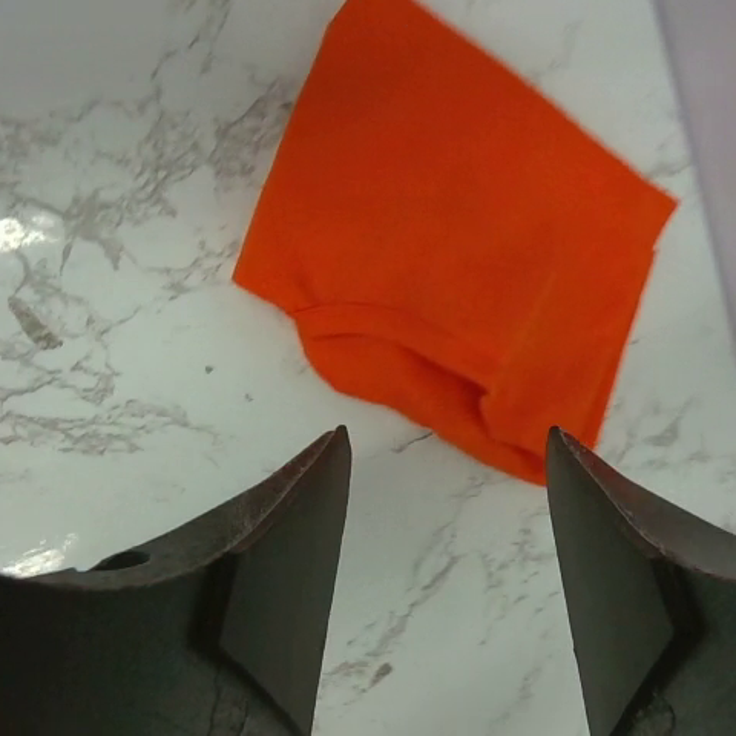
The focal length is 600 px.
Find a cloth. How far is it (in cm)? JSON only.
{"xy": [451, 244], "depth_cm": 29.1}
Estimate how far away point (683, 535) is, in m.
0.08
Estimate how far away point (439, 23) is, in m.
0.30
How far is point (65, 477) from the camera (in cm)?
25.6
